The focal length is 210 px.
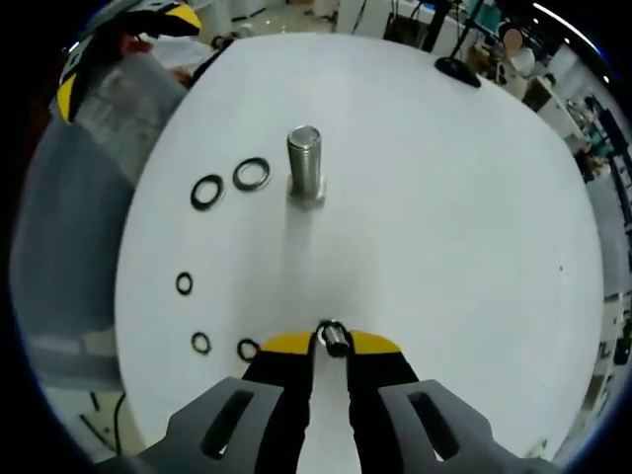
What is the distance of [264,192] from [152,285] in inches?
5.22

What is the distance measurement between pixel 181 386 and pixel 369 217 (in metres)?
0.217

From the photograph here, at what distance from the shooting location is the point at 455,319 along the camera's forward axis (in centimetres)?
14.0

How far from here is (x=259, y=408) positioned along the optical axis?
4.4 centimetres

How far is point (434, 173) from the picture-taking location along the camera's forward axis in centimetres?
17.5

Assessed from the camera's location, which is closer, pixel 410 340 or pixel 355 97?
pixel 410 340

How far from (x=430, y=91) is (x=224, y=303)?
14.25 inches

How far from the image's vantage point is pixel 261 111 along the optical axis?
18.9 centimetres

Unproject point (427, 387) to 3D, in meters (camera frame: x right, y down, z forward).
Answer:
(0.035, 0.050, 0.052)

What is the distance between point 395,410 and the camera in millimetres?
44

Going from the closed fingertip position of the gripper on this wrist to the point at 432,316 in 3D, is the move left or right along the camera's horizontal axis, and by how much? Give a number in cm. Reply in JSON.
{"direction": "right", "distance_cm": 8.1}

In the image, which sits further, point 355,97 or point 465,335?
point 355,97

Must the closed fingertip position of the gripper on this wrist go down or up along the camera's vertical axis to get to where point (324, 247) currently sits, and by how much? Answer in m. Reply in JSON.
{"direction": "up", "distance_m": 0.057}

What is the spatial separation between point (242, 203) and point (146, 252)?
0.109 metres

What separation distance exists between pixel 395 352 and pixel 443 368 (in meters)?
0.104

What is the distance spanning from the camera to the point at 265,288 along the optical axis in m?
0.142

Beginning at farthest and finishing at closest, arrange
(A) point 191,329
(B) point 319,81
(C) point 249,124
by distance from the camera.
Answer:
(B) point 319,81
(C) point 249,124
(A) point 191,329

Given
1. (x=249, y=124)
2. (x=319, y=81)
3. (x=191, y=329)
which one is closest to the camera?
(x=191, y=329)

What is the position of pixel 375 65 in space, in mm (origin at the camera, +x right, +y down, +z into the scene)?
(81, -269, 230)

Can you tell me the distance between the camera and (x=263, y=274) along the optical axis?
0.145m

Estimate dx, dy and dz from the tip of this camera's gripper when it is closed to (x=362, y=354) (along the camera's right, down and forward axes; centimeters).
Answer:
(1.3, -1.3, -4.7)

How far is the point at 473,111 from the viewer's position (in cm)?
21.9

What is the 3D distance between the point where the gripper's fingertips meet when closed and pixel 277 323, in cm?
3.7

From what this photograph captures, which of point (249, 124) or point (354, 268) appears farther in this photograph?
point (249, 124)

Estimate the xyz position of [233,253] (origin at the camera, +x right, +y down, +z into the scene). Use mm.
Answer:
(-68, 10, 148)

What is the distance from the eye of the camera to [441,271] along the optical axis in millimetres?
150

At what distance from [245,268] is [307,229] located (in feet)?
0.179
